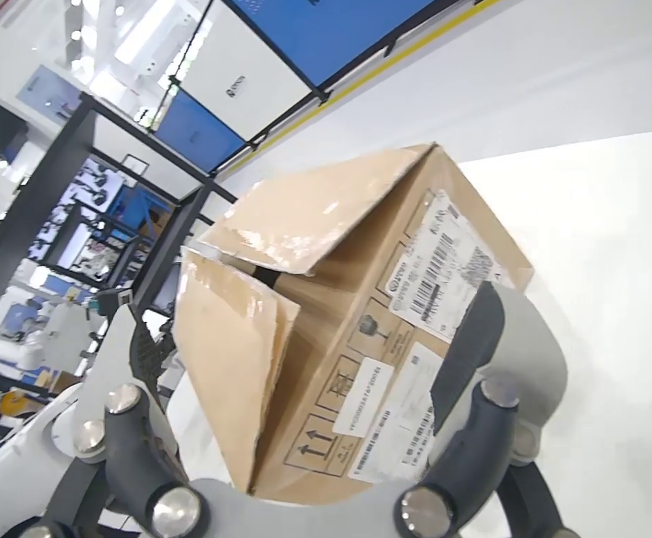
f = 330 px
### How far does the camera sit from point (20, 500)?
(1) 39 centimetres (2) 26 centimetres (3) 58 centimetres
1

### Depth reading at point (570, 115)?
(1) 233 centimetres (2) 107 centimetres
2

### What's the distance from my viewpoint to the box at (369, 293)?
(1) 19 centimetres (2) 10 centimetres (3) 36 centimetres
1

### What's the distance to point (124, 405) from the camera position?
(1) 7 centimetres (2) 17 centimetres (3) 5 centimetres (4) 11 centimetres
1

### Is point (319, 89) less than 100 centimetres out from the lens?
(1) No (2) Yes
1

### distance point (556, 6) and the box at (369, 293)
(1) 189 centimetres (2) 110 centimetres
1

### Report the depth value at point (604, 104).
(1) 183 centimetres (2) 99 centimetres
2

